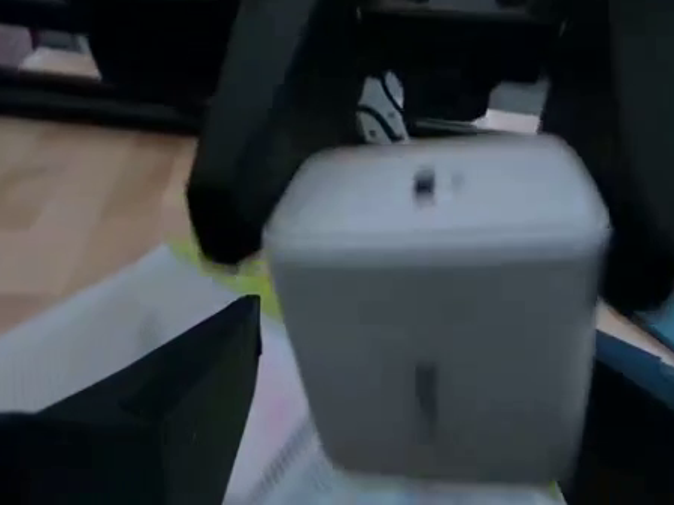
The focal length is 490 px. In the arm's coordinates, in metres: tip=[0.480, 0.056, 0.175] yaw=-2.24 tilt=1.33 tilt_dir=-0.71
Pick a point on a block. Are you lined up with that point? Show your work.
Block: pixel (435, 302)
Going straight down, the gripper lands: below the picture
Error right in the picture ~ -0.003 m
Error up in the picture ~ -0.033 m (as if seen from straight overhead; perspective puts the point's pixel above the landing spot)
Picture right, in the arm's axes = (cos(yaw), sin(yaw)) = (cos(-2.24), sin(-2.24)) = (-0.620, -0.784)
Picture up, in the arm's axes = (-sin(yaw), cos(yaw)) = (0.784, -0.620)
Move = error right * picture right + error up * picture up = -0.003 * (-0.620, -0.784) + (-0.033) * (0.784, -0.620) = (-0.024, 0.023) m
New position = tip + move = (0.480, 0.056) + (-0.024, 0.023) = (0.456, 0.079) m
Distance to move = sqrt((-0.024)**2 + 0.023**2) = 0.033 m
Lined up (within 0.02 m)? 0.033 >= 0.02, so no
